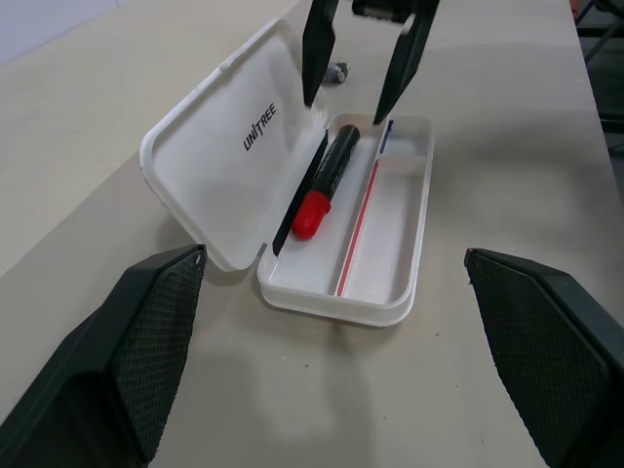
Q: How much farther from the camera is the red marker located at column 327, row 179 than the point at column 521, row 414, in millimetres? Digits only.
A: 183
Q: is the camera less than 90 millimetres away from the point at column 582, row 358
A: yes
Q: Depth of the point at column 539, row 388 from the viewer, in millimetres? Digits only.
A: 72
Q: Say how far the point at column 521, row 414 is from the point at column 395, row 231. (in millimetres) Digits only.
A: 165
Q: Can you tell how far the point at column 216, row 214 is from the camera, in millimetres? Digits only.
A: 200
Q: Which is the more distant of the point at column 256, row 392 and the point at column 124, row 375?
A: point at column 256, row 392
